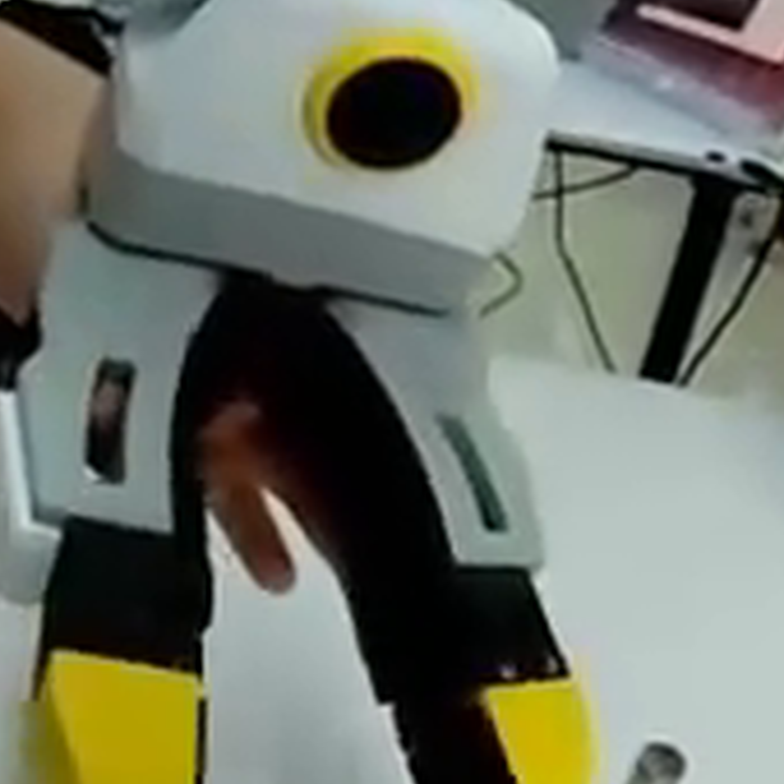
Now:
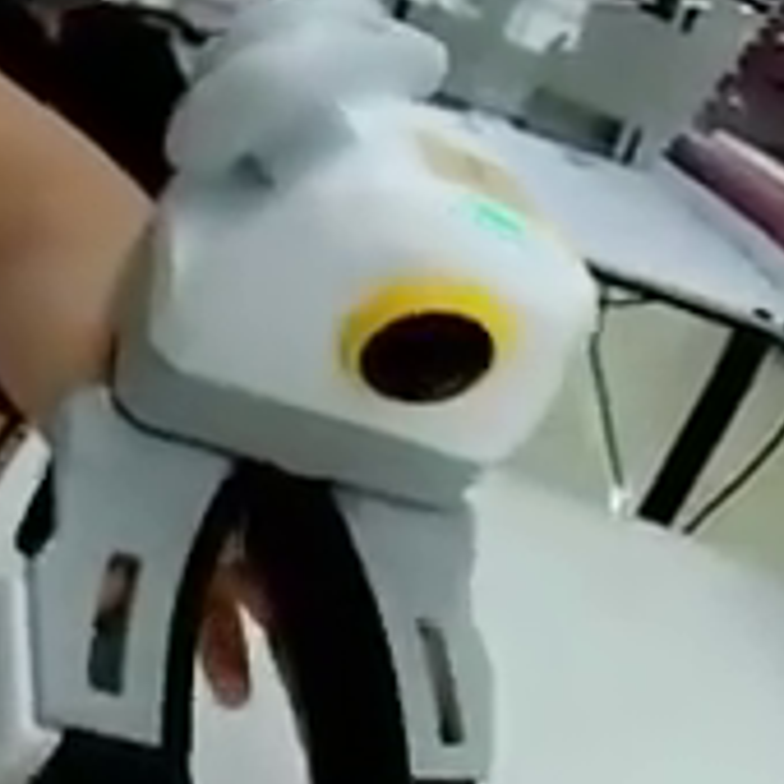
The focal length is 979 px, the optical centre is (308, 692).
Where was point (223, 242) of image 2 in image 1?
[176, 39]
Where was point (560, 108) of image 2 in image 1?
hidden
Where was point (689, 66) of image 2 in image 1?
out of view
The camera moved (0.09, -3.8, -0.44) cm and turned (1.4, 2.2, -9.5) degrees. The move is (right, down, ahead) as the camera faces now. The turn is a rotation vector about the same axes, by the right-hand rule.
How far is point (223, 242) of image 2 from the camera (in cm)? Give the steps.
In image 1: (176, 39)
Lens distortion: too large to triangulate
Depth by eye: about 14.2 cm
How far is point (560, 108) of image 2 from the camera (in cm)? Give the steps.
In image 1: hidden, so can't triangulate
Depth by eye: about 410.0 cm
